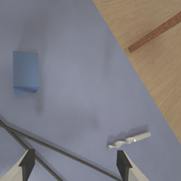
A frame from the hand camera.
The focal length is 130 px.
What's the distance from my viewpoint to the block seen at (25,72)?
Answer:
Approx. 16.4 cm.
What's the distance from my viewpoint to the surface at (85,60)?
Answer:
Approx. 26.7 cm.
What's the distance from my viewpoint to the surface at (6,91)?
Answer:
Approx. 18.3 cm.
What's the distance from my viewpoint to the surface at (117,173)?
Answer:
Approx. 24.5 cm.
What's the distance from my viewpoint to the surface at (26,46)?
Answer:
Approx. 21.3 cm.
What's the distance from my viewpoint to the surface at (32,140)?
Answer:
Approx. 18.3 cm.
